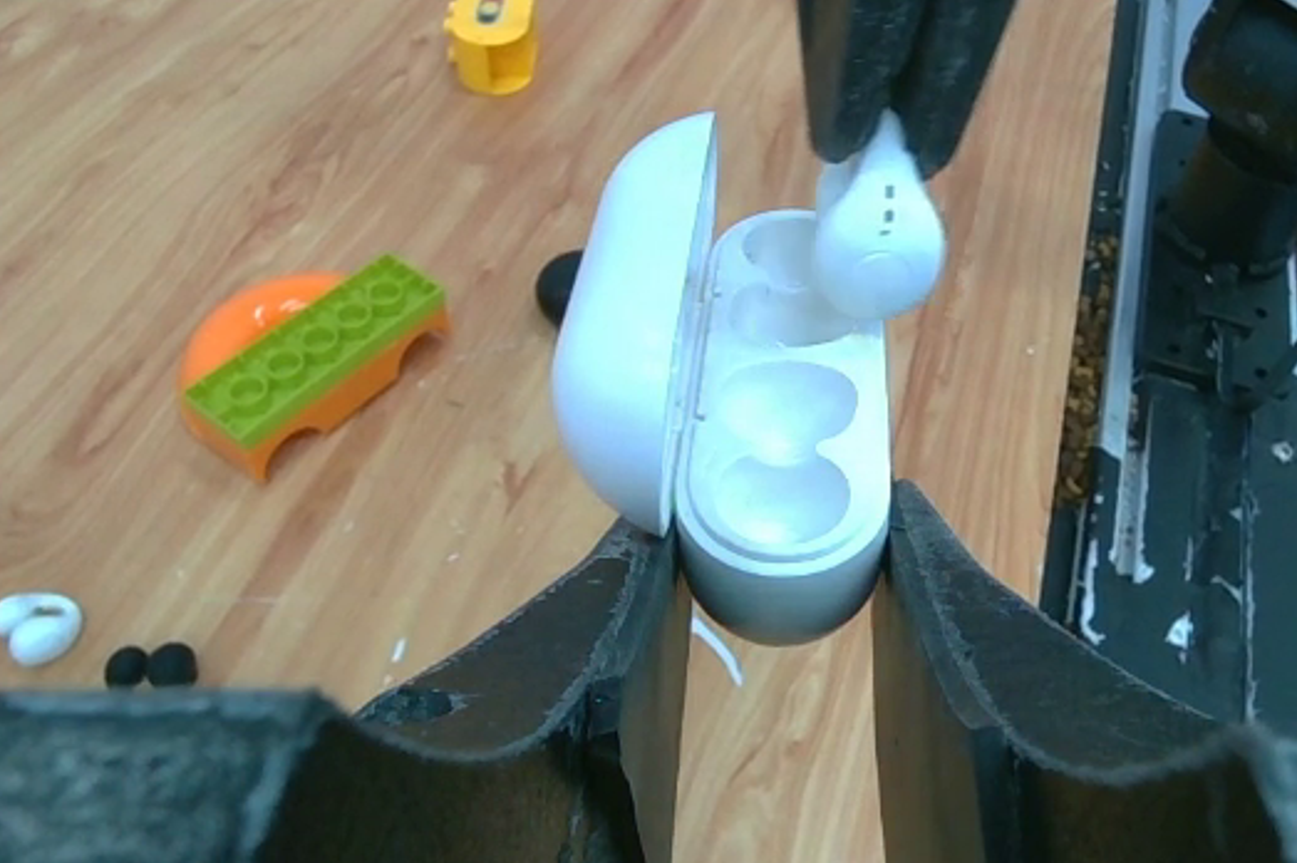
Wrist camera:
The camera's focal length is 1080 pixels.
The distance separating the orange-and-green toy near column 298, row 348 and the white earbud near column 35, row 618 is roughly 121 millimetres.
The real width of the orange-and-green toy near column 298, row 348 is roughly 100 millimetres.
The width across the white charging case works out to 47 millimetres.
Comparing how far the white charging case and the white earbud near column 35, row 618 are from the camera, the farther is the white earbud.
